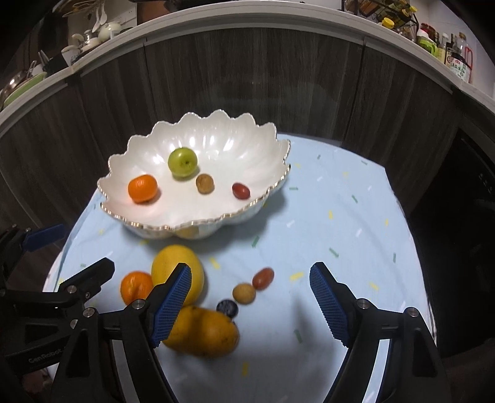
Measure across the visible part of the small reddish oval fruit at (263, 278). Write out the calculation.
Actual span ≈ 2.7 cm
Opposite edges: (254, 288), (272, 269)
Apparent span = √((272 − 254)² + (288 − 269)²) = 26 px
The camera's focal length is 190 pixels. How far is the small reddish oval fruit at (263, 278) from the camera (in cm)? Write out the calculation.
Distance from the camera = focal length × actual span / apparent span = 190 × 2.7 / 26 = 19.7 cm
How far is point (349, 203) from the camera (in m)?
0.267
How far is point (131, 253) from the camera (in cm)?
21.0
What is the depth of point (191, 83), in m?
0.426
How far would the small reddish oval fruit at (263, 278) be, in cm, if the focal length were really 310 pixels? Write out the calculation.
Distance from the camera = focal length × actual span / apparent span = 310 × 2.7 / 26 = 32.2 cm
